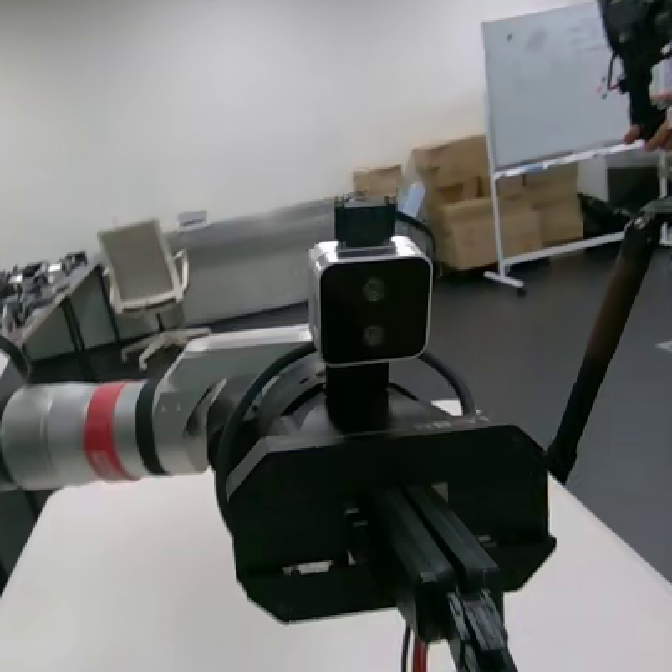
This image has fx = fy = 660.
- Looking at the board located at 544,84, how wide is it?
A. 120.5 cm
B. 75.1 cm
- B
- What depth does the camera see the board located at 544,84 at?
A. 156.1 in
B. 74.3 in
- A
